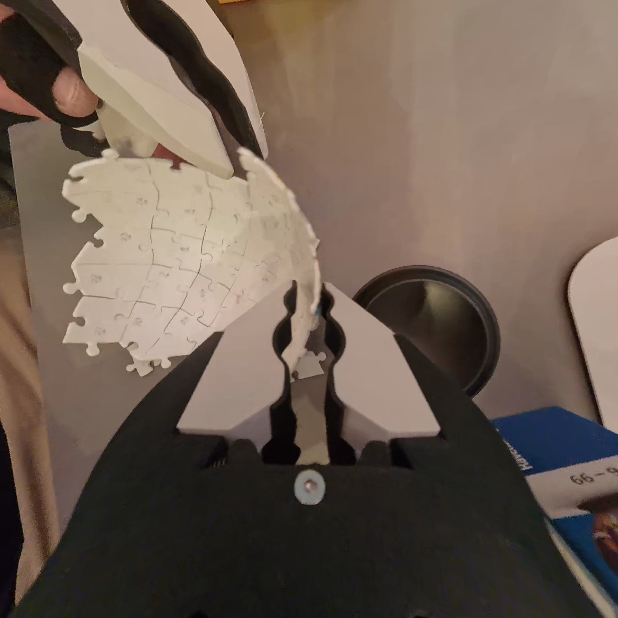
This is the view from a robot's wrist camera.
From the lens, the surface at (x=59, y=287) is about two hundred twenty-nine millimetres away.
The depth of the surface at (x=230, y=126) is one hundred twenty-seven millimetres.
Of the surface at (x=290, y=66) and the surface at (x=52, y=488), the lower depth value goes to the surface at (x=290, y=66).
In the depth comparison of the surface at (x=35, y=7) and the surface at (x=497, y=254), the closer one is the surface at (x=35, y=7).
